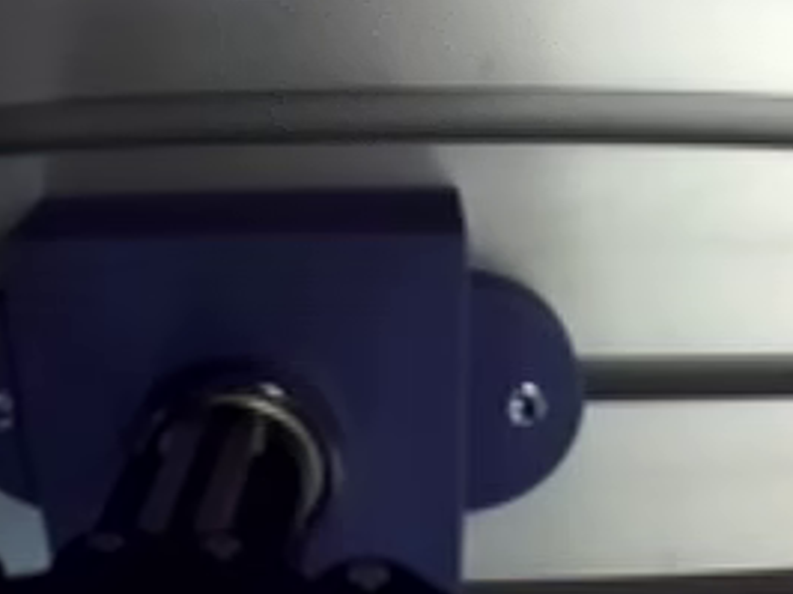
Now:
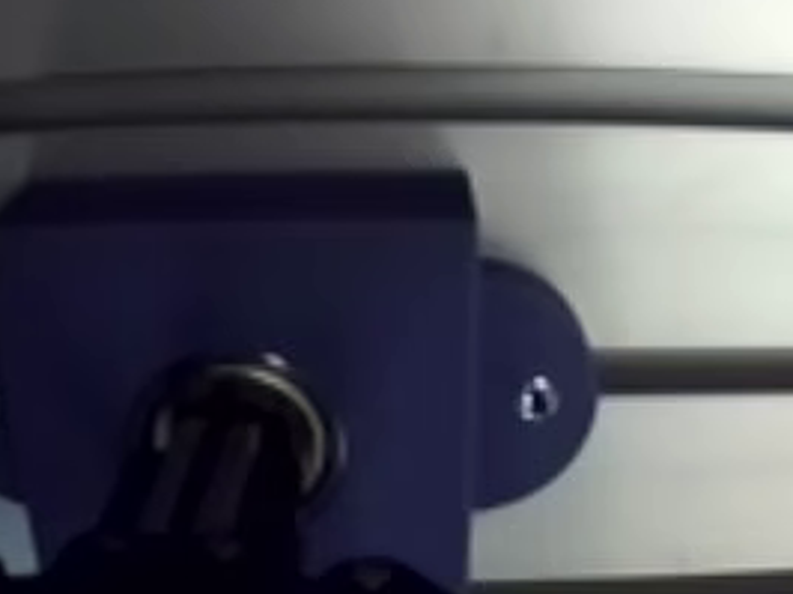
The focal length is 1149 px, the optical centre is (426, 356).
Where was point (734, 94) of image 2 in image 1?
[714, 113]
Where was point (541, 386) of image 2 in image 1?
[529, 392]
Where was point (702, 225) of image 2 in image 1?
[684, 238]
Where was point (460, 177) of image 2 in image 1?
[451, 194]
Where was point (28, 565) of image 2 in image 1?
[36, 566]
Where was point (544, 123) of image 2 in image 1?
[532, 142]
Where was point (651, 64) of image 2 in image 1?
[633, 85]
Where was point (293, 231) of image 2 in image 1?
[295, 246]
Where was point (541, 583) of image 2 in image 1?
[533, 583]
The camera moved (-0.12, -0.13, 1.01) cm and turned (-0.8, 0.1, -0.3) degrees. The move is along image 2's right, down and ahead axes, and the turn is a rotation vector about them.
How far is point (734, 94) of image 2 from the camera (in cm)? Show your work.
Match in image 1: (714, 113)
Lens distortion: too large to triangulate
Depth ≈ 18.6 cm
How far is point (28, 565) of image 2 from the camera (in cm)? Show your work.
Match in image 1: (36, 566)
Lens distortion: too large to triangulate
Depth ≈ 21.7 cm
